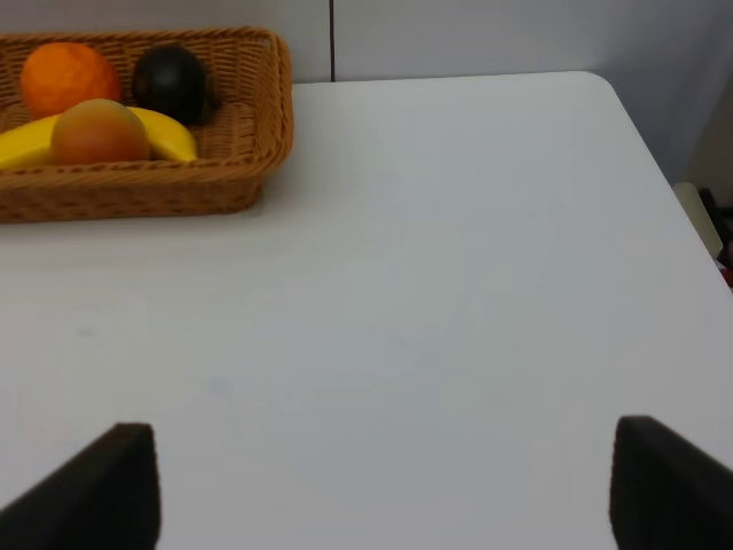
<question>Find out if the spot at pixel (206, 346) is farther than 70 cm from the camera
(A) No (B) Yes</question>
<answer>(A) No</answer>
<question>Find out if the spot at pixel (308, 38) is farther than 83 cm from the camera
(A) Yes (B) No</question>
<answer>(B) No</answer>
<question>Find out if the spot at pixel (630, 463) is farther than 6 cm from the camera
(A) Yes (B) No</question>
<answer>(A) Yes</answer>
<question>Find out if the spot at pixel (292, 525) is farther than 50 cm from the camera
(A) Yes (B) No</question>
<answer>(B) No</answer>
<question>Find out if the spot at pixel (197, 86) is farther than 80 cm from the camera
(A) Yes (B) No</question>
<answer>(B) No</answer>
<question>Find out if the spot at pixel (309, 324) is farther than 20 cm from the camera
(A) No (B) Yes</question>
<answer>(B) Yes</answer>
